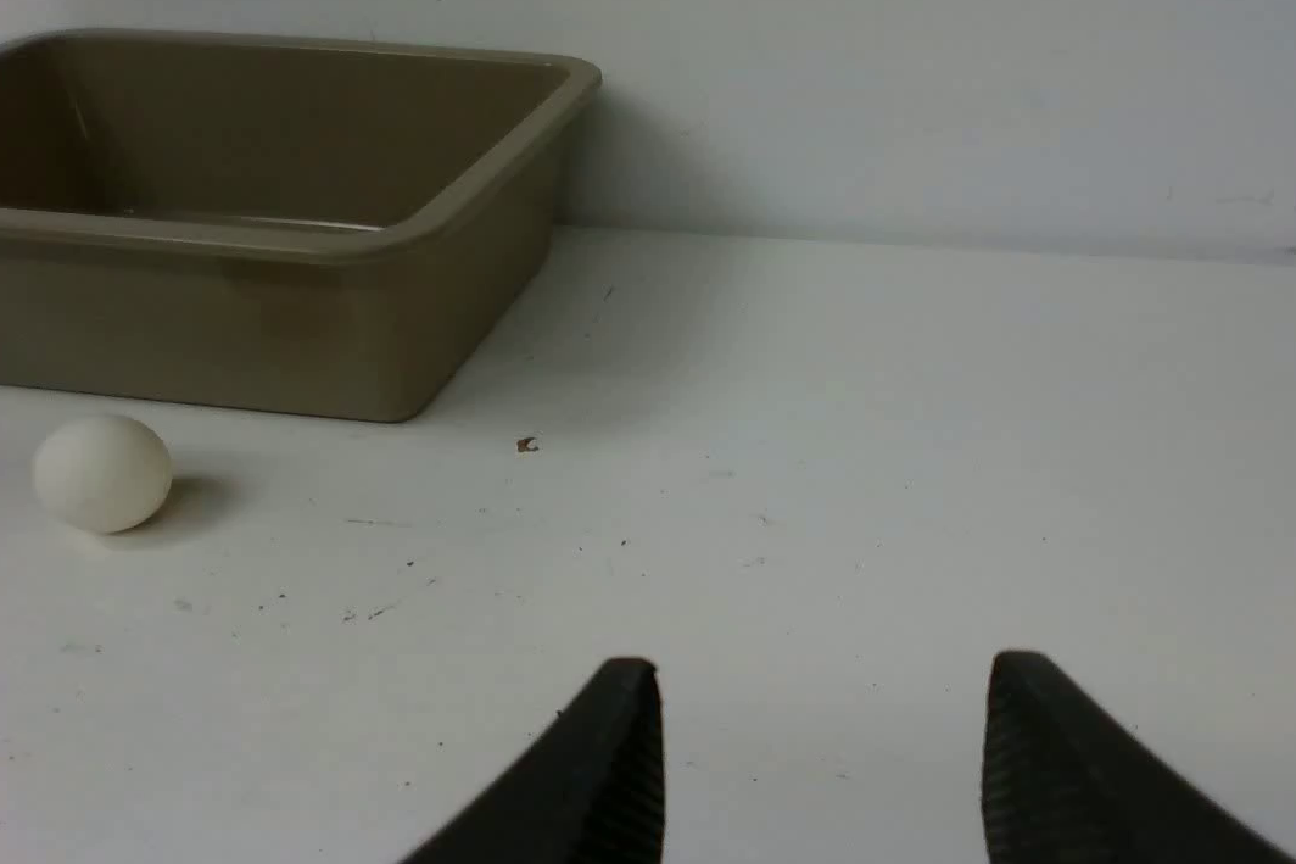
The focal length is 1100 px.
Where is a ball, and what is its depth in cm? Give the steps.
Pixel: (102, 473)
Edges: (65, 423), (140, 524)
Size in the image = √((140 - 65)² + (524 - 423)²) = 126 px
True size ≈ 4.0 cm
Distance = focal length · true size / size in the image = 1100 · 4.0 / 126 = 34.9 cm
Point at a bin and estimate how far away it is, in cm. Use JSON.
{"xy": [391, 234], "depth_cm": 37.7}
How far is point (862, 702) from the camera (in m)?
0.316
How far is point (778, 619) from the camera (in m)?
0.346
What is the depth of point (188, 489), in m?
0.395
